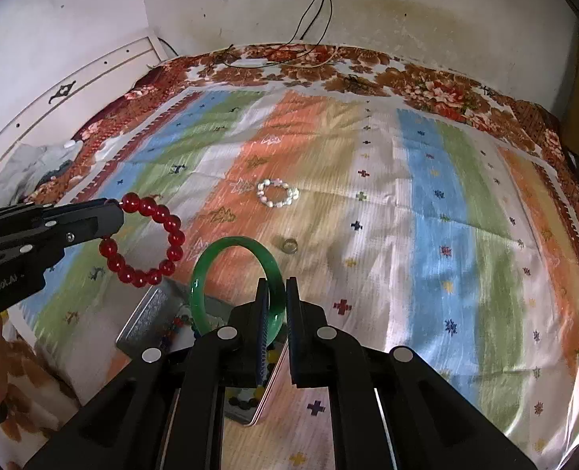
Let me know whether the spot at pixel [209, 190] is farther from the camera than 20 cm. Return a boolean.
True

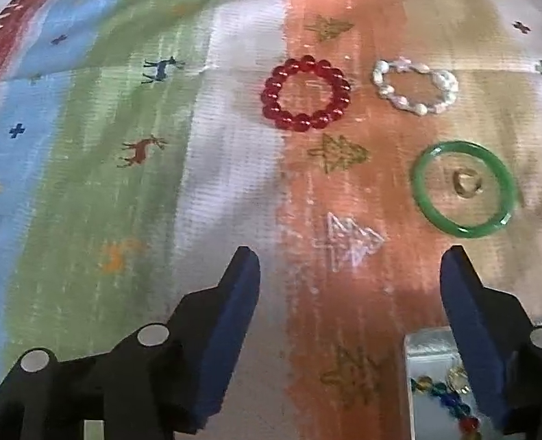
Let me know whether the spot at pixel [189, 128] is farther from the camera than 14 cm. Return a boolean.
True

